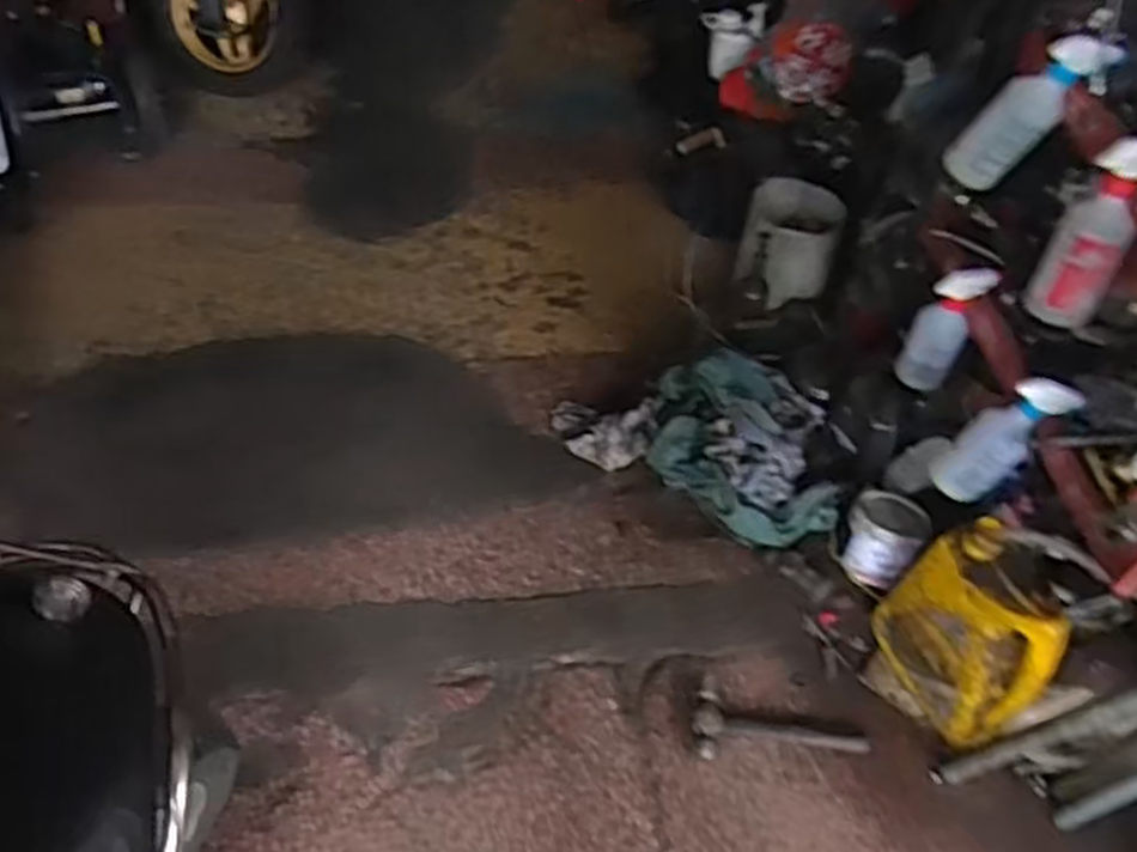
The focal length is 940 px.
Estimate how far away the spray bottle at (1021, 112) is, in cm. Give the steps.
Opposite edges: (954, 183), (1098, 39)
Real size ~ 25.5 cm
Size in pixels = sqrt((1098 - 954)**2 + (183 - 39)**2) = 204 px
Distance = focal length * real size / size in pixels = 940 * 25.5 / 204 = 117.5 cm
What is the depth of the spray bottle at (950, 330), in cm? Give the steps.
Opposite edges: (975, 268), (908, 388)
Real size ~ 21.4 cm
Size in pixels = sqrt((975 - 908)**2 + (388 - 268)**2) = 137 px
Distance = focal length * real size / size in pixels = 940 * 21.4 / 137 = 146.8 cm
